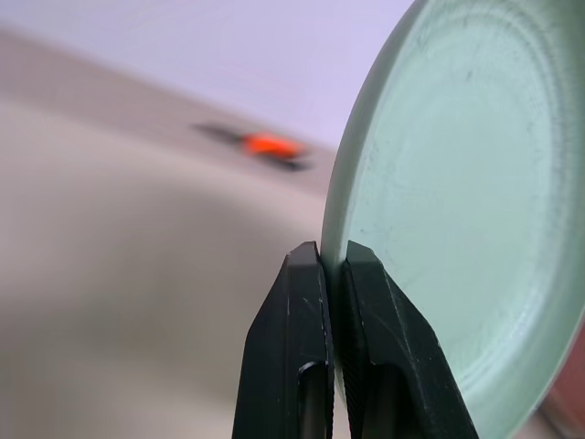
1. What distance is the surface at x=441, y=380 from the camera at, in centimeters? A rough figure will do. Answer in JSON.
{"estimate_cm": 6}
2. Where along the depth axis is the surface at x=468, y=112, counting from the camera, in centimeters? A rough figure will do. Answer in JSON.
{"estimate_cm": 13}
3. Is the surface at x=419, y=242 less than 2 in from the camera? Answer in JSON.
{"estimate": false}
